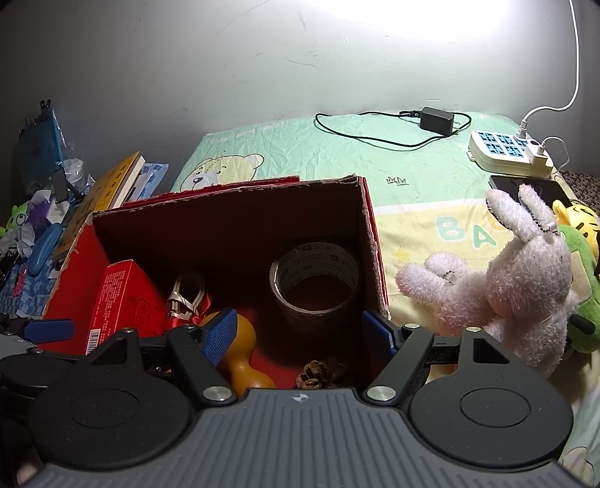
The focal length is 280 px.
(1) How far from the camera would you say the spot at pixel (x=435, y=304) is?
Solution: approximately 22.4 centimetres
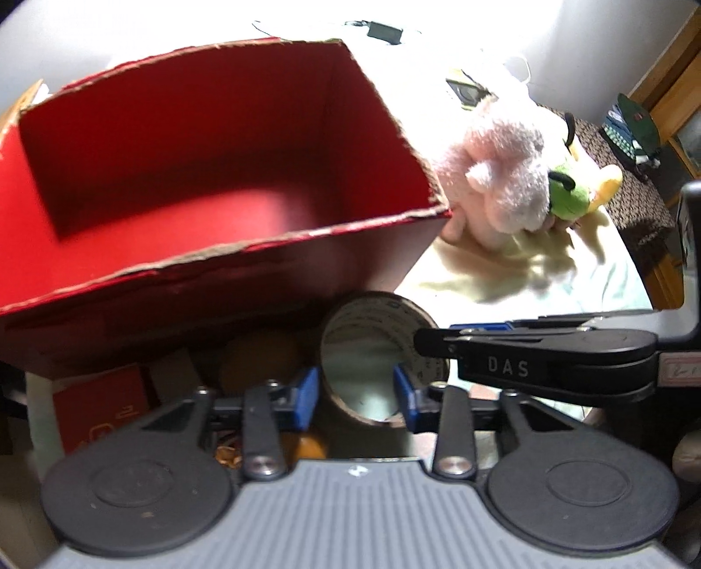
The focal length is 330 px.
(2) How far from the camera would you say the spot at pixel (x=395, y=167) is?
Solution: approximately 18.1 centimetres
